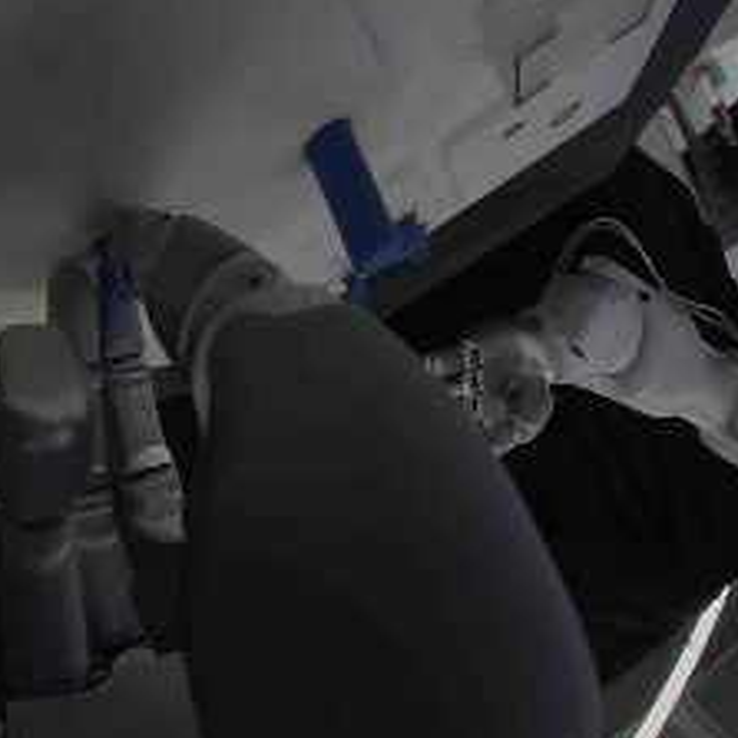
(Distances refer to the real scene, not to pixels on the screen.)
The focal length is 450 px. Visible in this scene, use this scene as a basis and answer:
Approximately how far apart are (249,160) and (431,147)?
123 mm

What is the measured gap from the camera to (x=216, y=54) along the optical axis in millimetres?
77

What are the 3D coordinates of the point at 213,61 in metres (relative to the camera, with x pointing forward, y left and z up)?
(0.078, 0.028, 0.050)

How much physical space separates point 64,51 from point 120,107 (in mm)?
19

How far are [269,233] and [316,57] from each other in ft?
0.28

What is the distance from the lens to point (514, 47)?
134 mm

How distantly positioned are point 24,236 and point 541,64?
171 millimetres

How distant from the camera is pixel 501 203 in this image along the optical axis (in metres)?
0.45

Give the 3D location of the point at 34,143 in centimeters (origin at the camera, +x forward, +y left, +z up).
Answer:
(6.2, 5.9, 3.5)

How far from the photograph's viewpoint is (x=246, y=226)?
0.504ft

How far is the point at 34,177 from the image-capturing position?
0.07 metres

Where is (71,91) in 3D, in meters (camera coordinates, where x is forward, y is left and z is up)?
(0.059, 0.049, 0.040)

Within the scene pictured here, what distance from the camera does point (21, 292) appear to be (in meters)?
0.09

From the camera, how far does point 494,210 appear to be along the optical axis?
0.46 m

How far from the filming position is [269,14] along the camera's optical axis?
0.08m

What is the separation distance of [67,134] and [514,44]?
0.14 metres

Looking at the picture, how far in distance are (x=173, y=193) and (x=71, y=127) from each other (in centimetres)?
4.2

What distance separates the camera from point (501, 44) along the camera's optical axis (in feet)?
0.45
